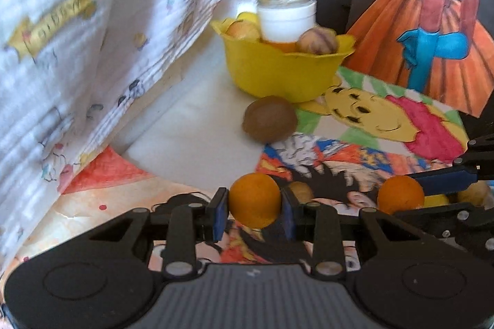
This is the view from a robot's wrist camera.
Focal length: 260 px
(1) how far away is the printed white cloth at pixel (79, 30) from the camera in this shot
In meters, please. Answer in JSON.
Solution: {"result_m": 0.121}
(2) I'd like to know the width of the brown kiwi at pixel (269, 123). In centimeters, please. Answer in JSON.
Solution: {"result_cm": 6.4}
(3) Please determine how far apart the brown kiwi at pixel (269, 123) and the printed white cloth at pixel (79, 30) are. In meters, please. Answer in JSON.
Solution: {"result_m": 0.211}
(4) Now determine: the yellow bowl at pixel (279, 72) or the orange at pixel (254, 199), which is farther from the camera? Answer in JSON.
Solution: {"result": "yellow bowl"}
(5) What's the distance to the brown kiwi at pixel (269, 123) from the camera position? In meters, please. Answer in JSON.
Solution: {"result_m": 0.283}
